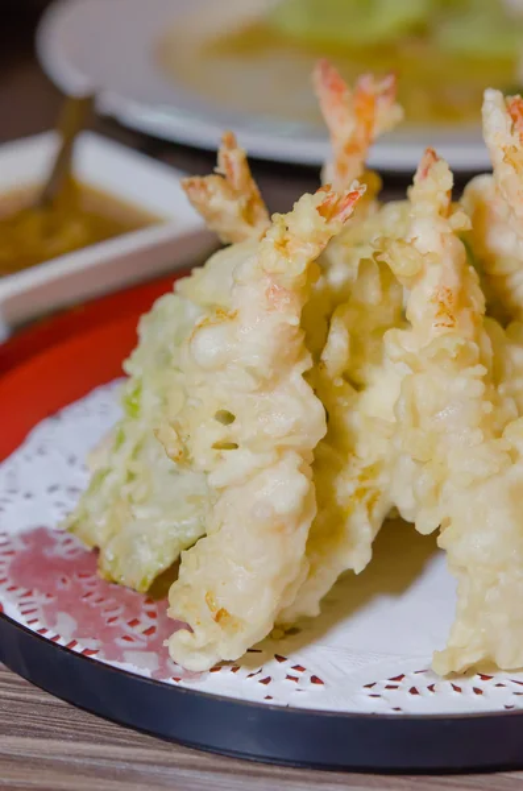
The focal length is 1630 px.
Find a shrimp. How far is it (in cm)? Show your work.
Pixel: (253, 442)
Endpoints: (214, 663), (304, 197)
Span in pixels = √((304 − 214)² + (663 − 197)²) = 475 px
Real span ≈ 11.5 cm
Distance = focal length × real span / span in pixels = 1630 × 11.5 / 475 = 39.5 cm
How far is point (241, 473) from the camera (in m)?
0.40
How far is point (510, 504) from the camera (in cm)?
38.9
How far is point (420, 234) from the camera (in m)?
0.41
